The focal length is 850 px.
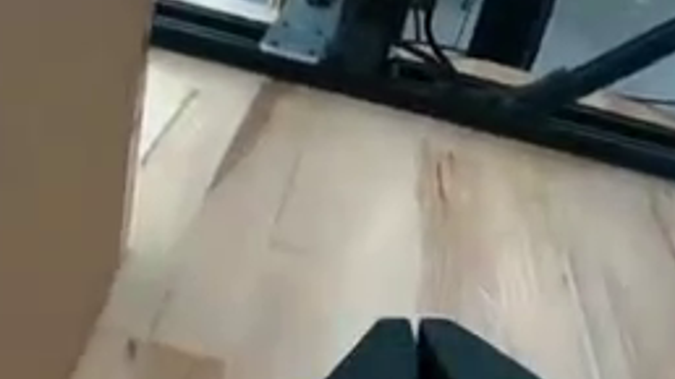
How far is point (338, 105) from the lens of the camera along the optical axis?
69.8cm

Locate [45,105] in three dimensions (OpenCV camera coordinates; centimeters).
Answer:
(-8.3, -2.4, 24.1)

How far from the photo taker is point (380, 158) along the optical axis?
631 mm

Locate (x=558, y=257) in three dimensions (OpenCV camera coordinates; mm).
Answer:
(148, 46, 564)

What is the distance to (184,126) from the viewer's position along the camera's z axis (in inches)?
23.73

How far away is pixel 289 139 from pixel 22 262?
0.381 meters

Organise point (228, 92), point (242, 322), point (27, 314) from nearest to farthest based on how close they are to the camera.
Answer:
point (27, 314)
point (242, 322)
point (228, 92)

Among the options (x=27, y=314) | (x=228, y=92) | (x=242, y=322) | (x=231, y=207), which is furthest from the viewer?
(x=228, y=92)

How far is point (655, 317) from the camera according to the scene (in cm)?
52.5

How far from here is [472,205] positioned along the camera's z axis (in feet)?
1.971

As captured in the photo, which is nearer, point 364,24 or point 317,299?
point 317,299

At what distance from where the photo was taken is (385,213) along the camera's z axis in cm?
56.0

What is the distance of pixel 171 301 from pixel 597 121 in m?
0.490

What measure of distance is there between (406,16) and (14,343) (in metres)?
0.504

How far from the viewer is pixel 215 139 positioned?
1.950ft

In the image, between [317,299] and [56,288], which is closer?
[56,288]

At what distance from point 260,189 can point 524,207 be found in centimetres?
19.8

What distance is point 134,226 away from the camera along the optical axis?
47.9cm

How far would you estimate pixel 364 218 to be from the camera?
0.550 metres

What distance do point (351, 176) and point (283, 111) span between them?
0.103 meters

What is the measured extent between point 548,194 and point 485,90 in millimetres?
142

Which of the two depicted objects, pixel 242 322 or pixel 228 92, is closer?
pixel 242 322

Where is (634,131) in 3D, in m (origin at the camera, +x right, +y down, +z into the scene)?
(0.269, -0.052, 0.767)
